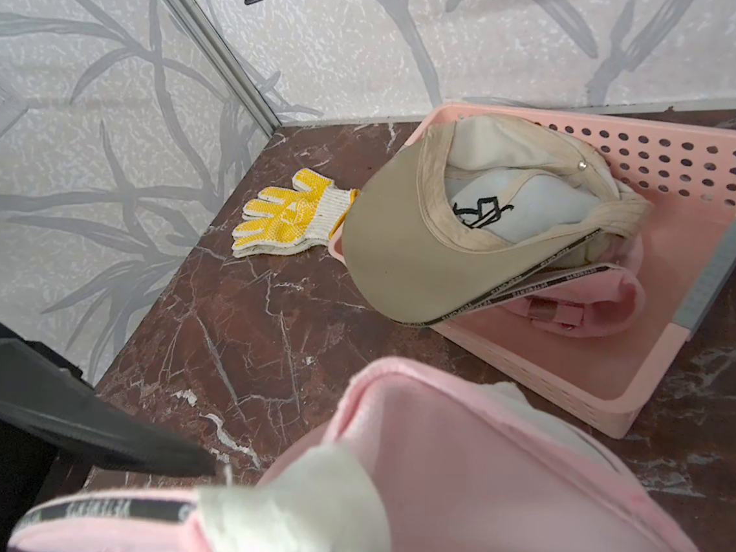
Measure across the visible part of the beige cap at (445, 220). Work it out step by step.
Real size ≈ 23.6 cm
Edges: (346, 261), (602, 157)
Size in pixels = √((602 - 346)² + (261 - 157)²) = 276 px
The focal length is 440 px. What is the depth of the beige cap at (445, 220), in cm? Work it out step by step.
Depth = focal length · real size / size in pixels = 440 · 23.6 / 276 = 37.6 cm
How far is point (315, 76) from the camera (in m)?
0.73
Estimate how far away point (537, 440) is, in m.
0.10
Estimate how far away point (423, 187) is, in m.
0.40
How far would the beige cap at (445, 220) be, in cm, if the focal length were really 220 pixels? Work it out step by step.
Depth = focal length · real size / size in pixels = 220 · 23.6 / 276 = 18.8 cm
